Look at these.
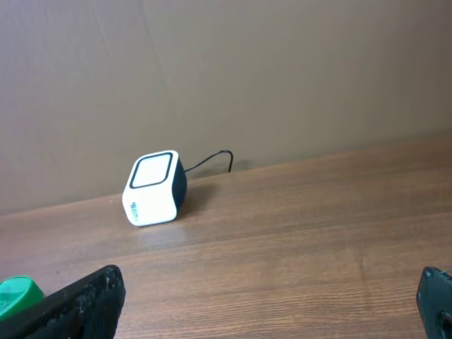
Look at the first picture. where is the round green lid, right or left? Left
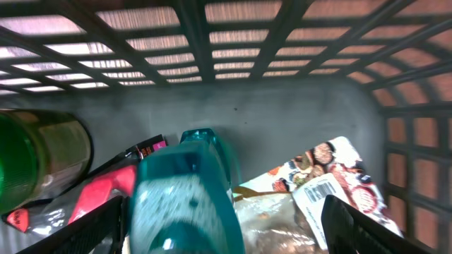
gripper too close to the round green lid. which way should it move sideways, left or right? Right
